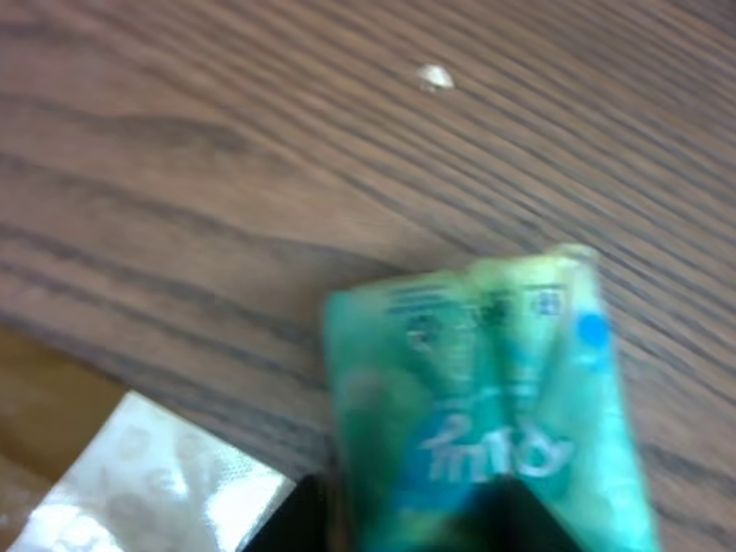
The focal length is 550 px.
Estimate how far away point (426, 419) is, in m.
0.082
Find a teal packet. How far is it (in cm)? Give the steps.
Position in the image: (476, 389)
Edge pixels: (345, 481), (627, 427)
Span in pixels = sqrt((627 - 345)^2 + (481 - 427)^2) = 287 px
Physical span: about 4.5 cm
Depth = focal length * physical span / span in pixels = 550 * 4.5 / 287 = 8.6 cm
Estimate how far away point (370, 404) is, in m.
0.084
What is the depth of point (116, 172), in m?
0.119
